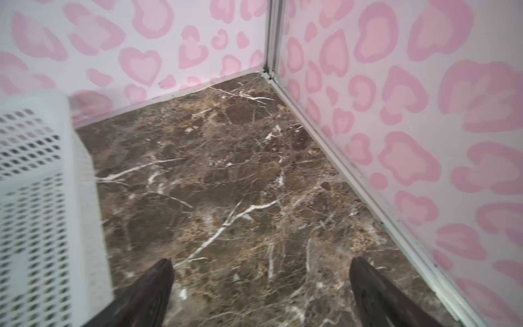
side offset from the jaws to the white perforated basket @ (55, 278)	left 10.3 inches
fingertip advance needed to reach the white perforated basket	3.5 inches
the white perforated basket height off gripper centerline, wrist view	down 5.5 inches
